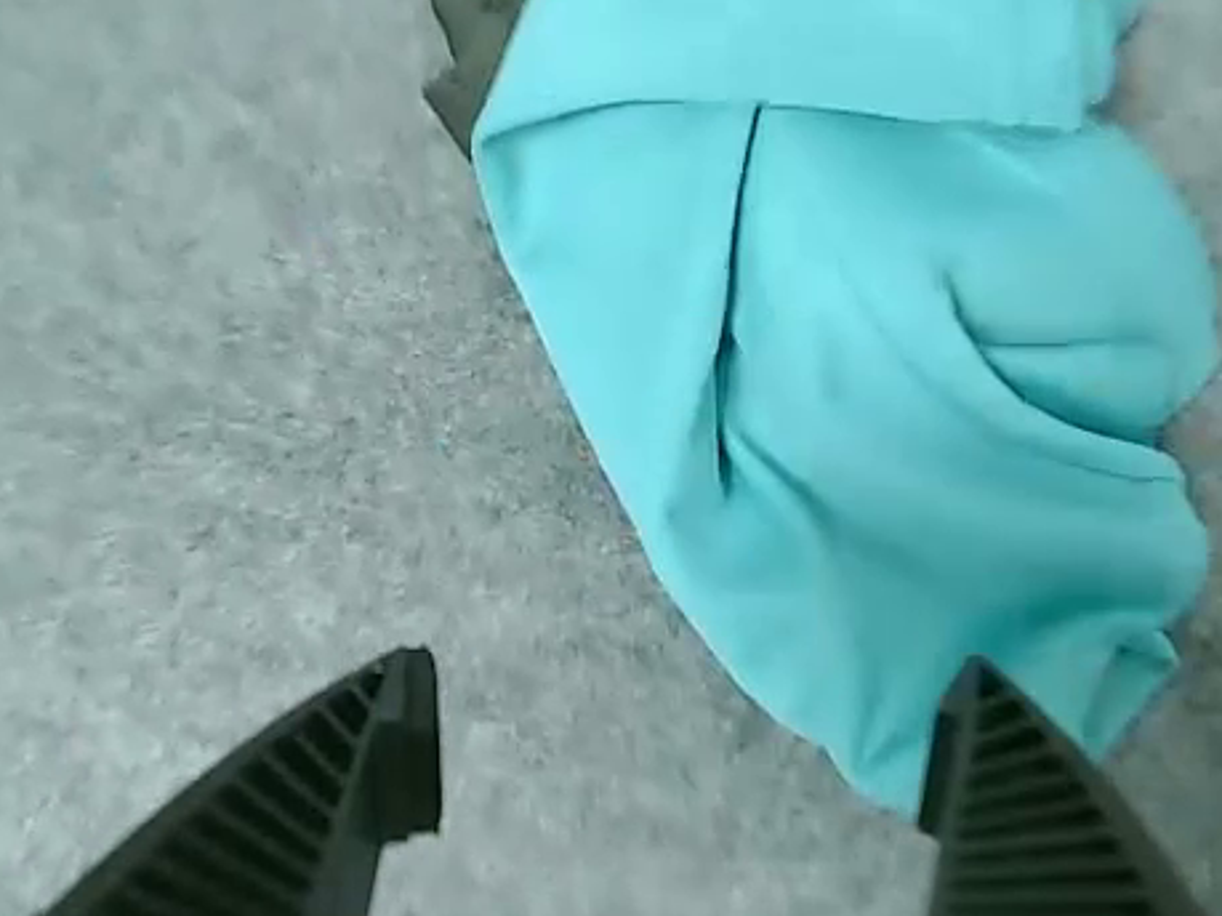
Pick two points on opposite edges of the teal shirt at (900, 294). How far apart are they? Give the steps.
Actual size ≈ 14.0 cm
Edge pixels: (559, 376), (1194, 224)
Size in the image = √((1194 − 559)² + (376 − 224)²) = 653 px
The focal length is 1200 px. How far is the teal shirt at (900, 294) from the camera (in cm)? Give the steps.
Depth = focal length × actual size ÷ size in the image = 1200 × 14.0 ÷ 653 = 25.7 cm
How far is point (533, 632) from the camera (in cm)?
28.8
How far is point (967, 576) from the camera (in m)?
0.255
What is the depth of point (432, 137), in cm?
31.6
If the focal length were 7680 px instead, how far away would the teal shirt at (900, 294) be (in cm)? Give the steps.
Depth = focal length × actual size ÷ size in the image = 7680 × 14.0 ÷ 653 = 164.7 cm
